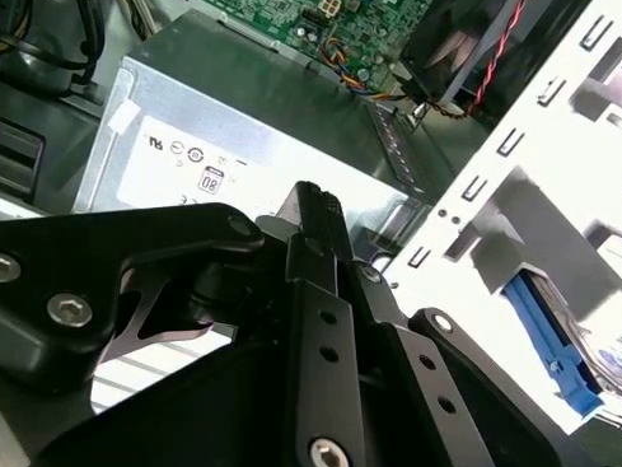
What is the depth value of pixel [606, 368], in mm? 317 millimeters.
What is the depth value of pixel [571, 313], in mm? 291 millimeters.
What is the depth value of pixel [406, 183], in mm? 235 millimeters.
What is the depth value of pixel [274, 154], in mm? 213 millimeters.
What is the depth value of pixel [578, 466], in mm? 87 millimeters.
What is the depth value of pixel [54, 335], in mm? 66 millimeters.
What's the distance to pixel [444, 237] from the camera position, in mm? 218 millimeters.
